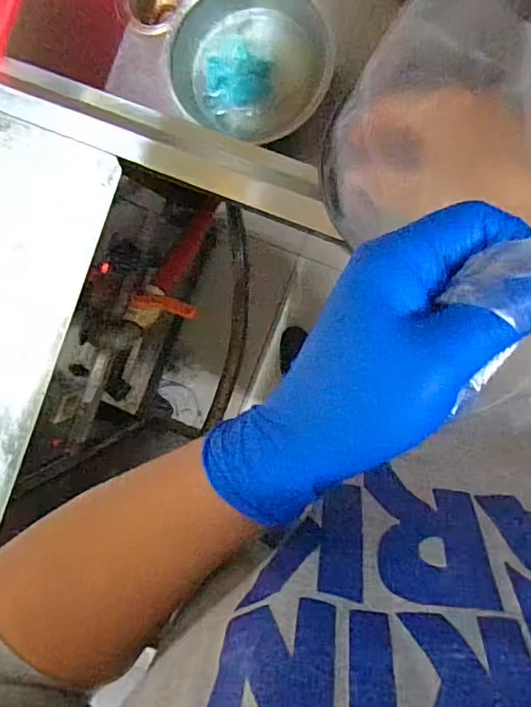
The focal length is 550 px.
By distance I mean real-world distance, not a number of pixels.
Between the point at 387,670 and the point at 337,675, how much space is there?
0.66 inches

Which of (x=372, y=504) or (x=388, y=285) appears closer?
(x=388, y=285)

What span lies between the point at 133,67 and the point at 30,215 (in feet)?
1.24

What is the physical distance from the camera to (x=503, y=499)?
25.9 centimetres

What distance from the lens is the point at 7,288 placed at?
0.63 m

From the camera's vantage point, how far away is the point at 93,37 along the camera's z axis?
104.6 cm

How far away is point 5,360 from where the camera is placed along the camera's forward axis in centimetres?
63.7

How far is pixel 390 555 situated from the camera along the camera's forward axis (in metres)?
0.23

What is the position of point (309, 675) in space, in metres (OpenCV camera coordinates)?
(0.014, 0.104, 0.178)

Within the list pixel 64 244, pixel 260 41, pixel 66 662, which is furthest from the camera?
pixel 260 41

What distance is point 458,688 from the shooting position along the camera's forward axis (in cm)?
17.4

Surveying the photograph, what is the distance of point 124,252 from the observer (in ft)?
2.96

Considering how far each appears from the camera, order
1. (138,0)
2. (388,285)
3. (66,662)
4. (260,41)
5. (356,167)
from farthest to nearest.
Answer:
1. (138,0)
2. (260,41)
3. (356,167)
4. (66,662)
5. (388,285)

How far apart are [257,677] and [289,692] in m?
0.01

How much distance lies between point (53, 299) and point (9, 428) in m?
0.16

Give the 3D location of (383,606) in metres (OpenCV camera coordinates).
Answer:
(0.045, 0.095, 0.206)

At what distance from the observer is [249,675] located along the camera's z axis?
0.591 ft

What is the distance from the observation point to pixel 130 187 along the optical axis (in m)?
0.86

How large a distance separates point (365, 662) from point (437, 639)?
2.8cm

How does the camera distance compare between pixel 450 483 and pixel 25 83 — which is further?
pixel 25 83

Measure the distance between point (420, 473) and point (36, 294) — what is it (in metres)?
0.49

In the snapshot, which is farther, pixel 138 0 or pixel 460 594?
pixel 138 0

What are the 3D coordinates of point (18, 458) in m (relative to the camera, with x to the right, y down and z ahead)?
(-0.282, 0.120, 0.640)
